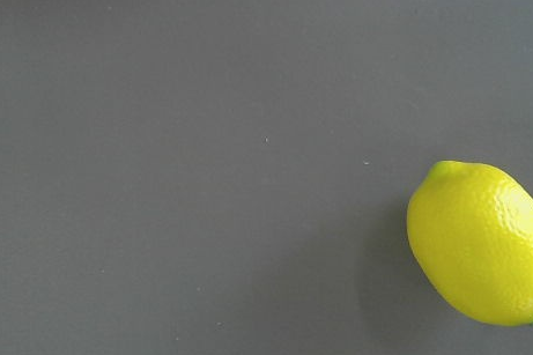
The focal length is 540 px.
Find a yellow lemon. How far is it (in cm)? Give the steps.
Position in the image: (482, 241)
Edges: (447, 299), (522, 187)
Size in pixels = sqrt((522 - 447)^2 + (299 - 187)^2) = 135 px
Actual size: about 6.7 cm
Distance from the camera = focal length * actual size / size in pixels = 540 * 6.7 / 135 = 26.8 cm
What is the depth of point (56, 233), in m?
0.308
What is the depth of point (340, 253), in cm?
30.8
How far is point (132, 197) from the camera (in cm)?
30.9
